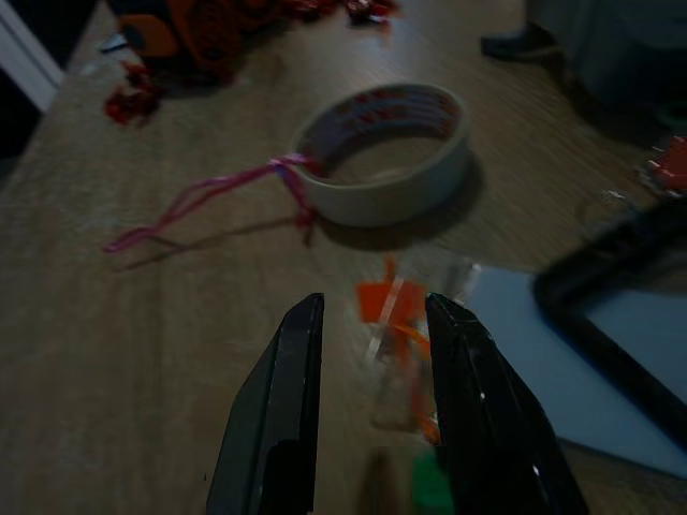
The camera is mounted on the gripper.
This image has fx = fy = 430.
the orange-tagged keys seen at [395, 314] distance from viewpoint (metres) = 0.163
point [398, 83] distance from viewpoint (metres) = 0.226
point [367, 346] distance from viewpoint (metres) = 0.159
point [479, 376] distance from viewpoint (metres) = 0.077
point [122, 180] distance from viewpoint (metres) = 0.293
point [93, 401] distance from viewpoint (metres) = 0.178
